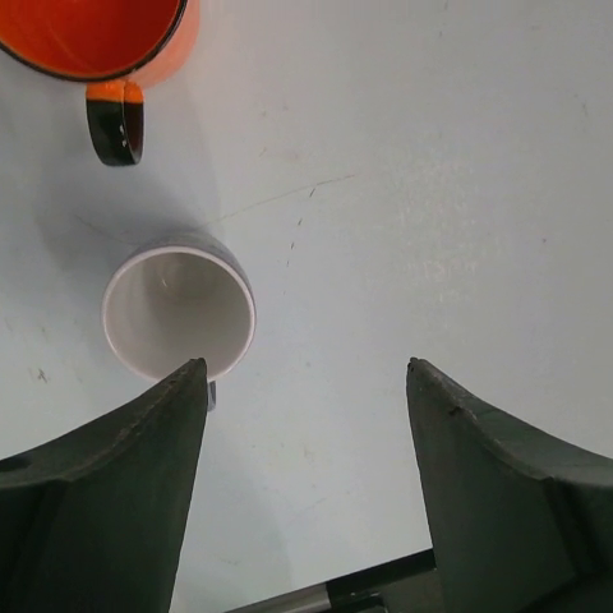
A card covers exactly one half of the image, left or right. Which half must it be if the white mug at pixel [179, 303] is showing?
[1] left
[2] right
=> [2] right
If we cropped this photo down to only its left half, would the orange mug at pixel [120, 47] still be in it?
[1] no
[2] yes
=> [2] yes
